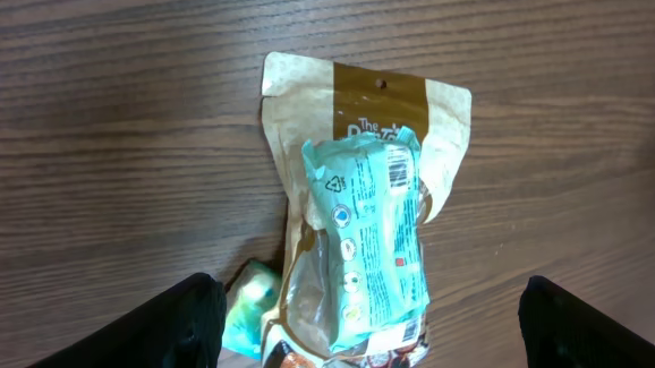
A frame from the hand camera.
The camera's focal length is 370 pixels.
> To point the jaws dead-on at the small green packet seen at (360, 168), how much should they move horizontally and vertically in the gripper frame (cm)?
Left by 0.1 centimetres, then down by 2.2 centimetres.
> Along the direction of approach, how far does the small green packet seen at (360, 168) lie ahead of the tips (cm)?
About 11.7 centimetres.
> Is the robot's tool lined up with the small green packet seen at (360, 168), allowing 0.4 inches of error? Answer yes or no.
No.
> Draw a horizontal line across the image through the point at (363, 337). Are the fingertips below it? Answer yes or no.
No.
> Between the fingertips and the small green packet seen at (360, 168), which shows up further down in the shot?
The fingertips.
